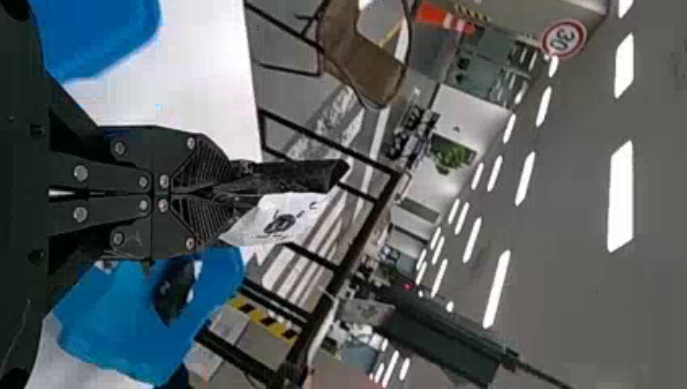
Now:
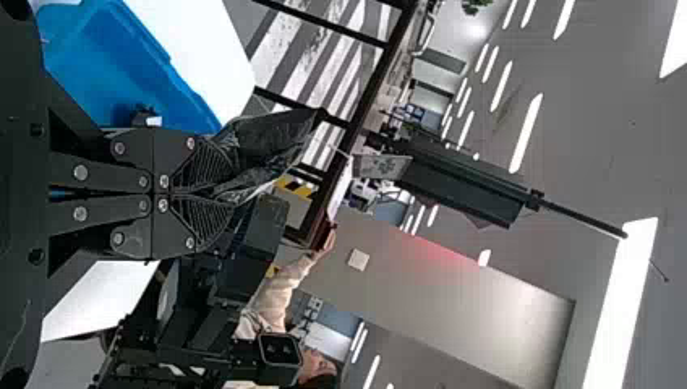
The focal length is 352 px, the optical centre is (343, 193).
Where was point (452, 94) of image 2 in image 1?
[427, 241]
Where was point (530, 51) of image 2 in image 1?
[496, 211]
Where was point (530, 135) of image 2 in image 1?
[502, 289]
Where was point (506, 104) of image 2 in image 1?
[477, 257]
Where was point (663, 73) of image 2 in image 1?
[611, 248]
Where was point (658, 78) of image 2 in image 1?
[608, 252]
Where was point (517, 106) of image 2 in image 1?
[488, 259]
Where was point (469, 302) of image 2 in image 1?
out of view
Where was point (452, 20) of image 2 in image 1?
[428, 177]
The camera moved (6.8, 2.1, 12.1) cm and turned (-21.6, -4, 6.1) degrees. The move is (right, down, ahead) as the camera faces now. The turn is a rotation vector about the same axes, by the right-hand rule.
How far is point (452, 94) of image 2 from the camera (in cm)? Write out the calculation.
Same point in image 1: (427, 241)
Lens distortion: small
With the camera's turn undone = (427, 241) rotated by (21.6, 4, -6.1) degrees = (454, 95)
Parallax in x = 454 - 452 = 2 px, too small to triangulate
Depth by eye: about 1002.4 cm
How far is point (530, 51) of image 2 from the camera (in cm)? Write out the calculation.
Same point in image 1: (496, 211)
Lens distortion: small
With the camera's turn undone = (496, 211) rotated by (21.6, 4, -6.1) degrees = (531, 52)
Parallax in x = 531 - 530 = 1 px, too small to triangulate
Depth by eye: about 638.9 cm
